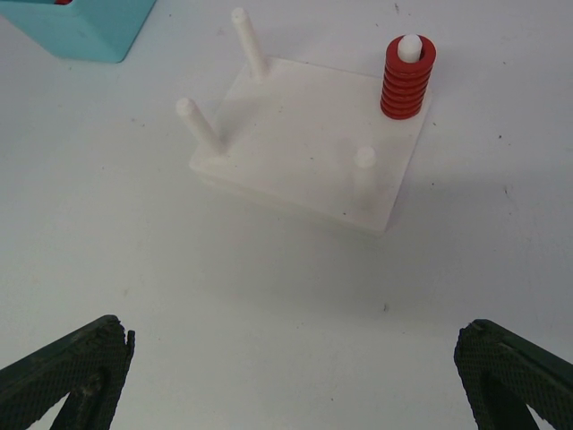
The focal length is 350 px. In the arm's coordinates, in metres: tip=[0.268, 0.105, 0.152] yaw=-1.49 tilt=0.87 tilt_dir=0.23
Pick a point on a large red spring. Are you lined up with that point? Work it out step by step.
Large red spring: pixel (405, 84)
Going straight down, the gripper lands at: (329, 352)
Gap right in the picture ~ 0.063 m
Gap up in the picture ~ 0.164 m
Picture right, in the arm's axes = (cos(yaw), sin(yaw)) = (cos(-1.49), sin(-1.49)) = (0.081, -0.997)
Picture up, in the arm's axes = (-sin(yaw), cos(yaw)) = (0.997, 0.081)
Move = gap right * picture right + gap up * picture up = 0.063 * (0.081, -0.997) + 0.164 * (0.997, 0.081) = (0.169, -0.050) m
Target = tip + move = (0.268, 0.105) + (0.169, -0.050) = (0.437, 0.055) m
Length of the move = sqrt(0.169**2 + (-0.050)**2) = 0.176 m
Lined up (within 0.02 m)? 0.176 >= 0.02, so no
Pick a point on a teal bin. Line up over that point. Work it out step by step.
Teal bin: pixel (94, 30)
Going straight down, the gripper lands at: (329, 352)
Gap right in the picture ~ -0.196 m
Gap up in the picture ~ 0.276 m
Picture right, in the arm's axes = (cos(yaw), sin(yaw)) = (cos(-1.49), sin(-1.49)) = (0.081, -0.997)
Picture up, in the arm's axes = (-sin(yaw), cos(yaw)) = (0.997, 0.081)
Move = gap right * picture right + gap up * picture up = -0.196 * (0.081, -0.997) + 0.276 * (0.997, 0.081) = (0.259, 0.218) m
Target = tip + move = (0.268, 0.105) + (0.259, 0.218) = (0.527, 0.323) m
Length of the move = sqrt(0.259**2 + 0.218**2) = 0.339 m
Lined up to begin with (within 0.02 m)? 0.339 >= 0.02, so no
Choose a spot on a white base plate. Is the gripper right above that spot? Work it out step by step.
White base plate: pixel (293, 129)
Going straight down, the gripper lands at: (329, 352)
Gap right in the picture ~ -0.019 m
Gap up in the picture ~ 0.168 m
Picture right, in the arm's axes = (cos(yaw), sin(yaw)) = (cos(-1.49), sin(-1.49)) = (0.081, -0.997)
Picture up, in the arm's axes = (-sin(yaw), cos(yaw)) = (0.997, 0.081)
Move = gap right * picture right + gap up * picture up = -0.019 * (0.081, -0.997) + 0.168 * (0.997, 0.081) = (0.166, 0.033) m
Target = tip + move = (0.268, 0.105) + (0.166, 0.033) = (0.434, 0.138) m
Length of the move = sqrt(0.166**2 + 0.033**2) = 0.169 m
Lined up (within 0.02 m)? 0.169 >= 0.02, so no
